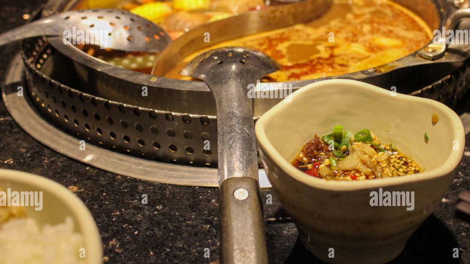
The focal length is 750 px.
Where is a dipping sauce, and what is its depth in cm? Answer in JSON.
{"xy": [352, 157], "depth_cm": 46.0}
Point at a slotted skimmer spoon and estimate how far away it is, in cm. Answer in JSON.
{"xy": [236, 153], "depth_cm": 46.8}
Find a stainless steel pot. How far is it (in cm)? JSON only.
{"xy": [193, 99], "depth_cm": 53.8}
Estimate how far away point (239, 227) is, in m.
0.423
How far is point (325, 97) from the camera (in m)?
0.483
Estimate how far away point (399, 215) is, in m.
0.424
